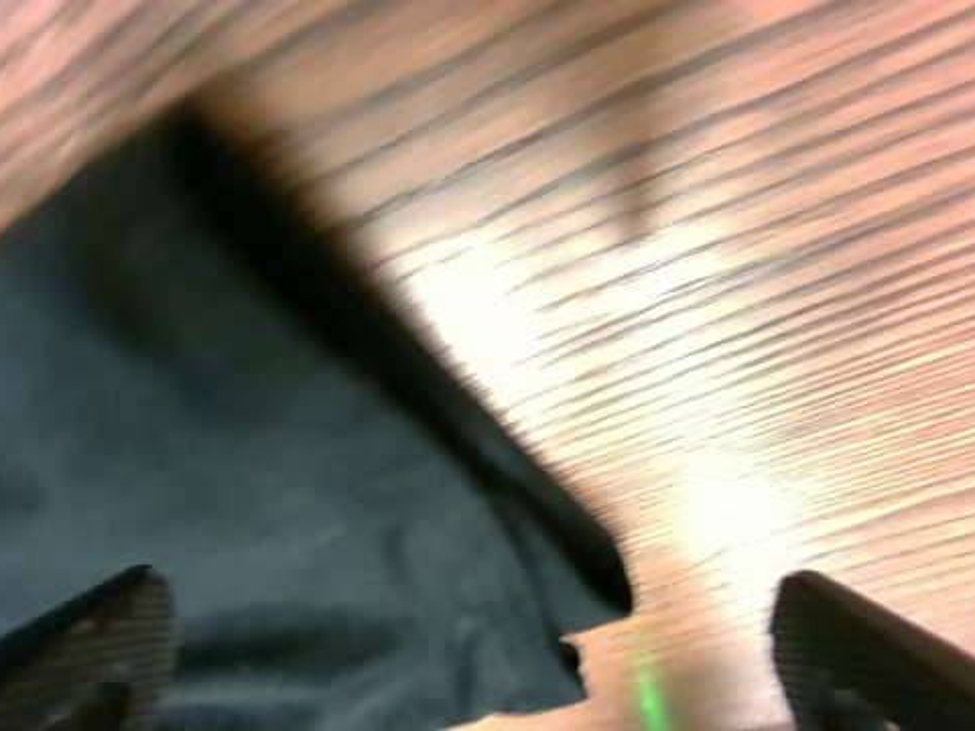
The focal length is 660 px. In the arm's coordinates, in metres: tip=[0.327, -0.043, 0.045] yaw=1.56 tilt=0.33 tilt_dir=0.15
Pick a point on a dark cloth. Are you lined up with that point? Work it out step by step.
Dark cloth: at (149, 396)
Where the gripper would land: (458, 362)
Offset right in the picture ≈ -0.064 m
Offset up in the picture ≈ -0.008 m
Picture right, in the arm's axes = (cos(yaw), sin(yaw)) = (cos(1.56), sin(1.56)) = (0.011, 1.000)
Picture up, in the arm's axes = (-sin(yaw), cos(yaw)) = (-1.000, 0.011)
Move = offset right × picture right + offset up × picture up = -0.064 × (0.011, 1.000) + (-0.008) × (-1.000, 0.011) = (0.007, -0.064) m
Goal = tip + move = (0.327, -0.043) + (0.007, -0.064) = (0.334, -0.107) m
Distance to move = √(0.007² + (-0.064)²) = 0.064 m
Lined up (within 0.02 m)? 0.064 ≥ 0.02, so no
